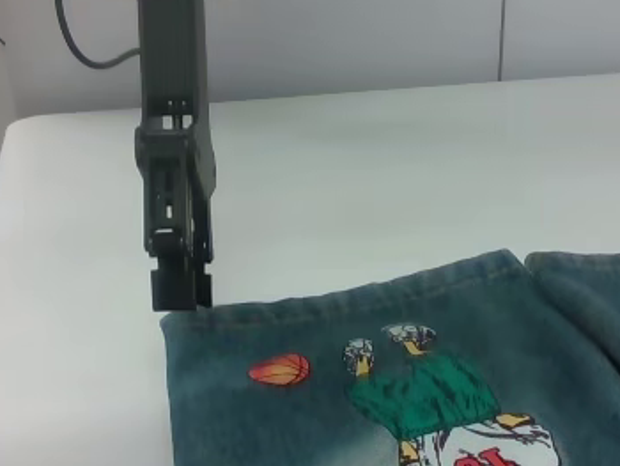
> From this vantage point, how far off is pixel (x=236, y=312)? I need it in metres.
0.54 m
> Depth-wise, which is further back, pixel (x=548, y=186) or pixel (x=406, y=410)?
pixel (x=548, y=186)
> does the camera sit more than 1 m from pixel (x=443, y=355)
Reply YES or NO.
NO
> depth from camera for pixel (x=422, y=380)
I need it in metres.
0.48 m
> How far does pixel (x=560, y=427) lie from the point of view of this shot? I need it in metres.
0.44 m
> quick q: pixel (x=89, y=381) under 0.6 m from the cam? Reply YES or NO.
YES
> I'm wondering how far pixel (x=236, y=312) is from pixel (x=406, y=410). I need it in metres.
0.12 m
